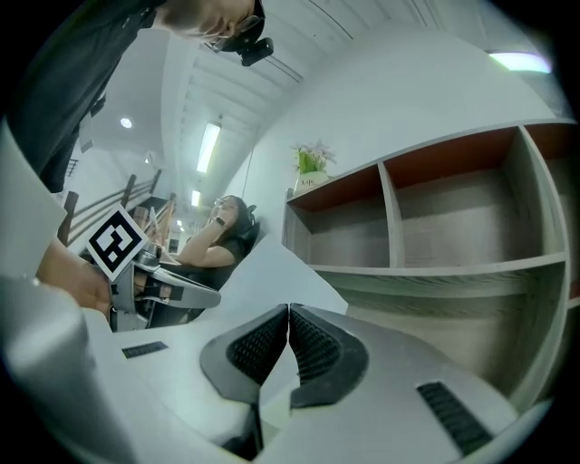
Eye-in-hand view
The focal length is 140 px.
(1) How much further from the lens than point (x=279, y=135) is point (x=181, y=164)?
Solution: Approx. 138.1 centimeters.
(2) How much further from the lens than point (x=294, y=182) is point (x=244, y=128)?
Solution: Approx. 103.9 centimeters.
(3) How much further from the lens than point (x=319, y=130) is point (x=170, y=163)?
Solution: Approx. 148.5 centimeters.
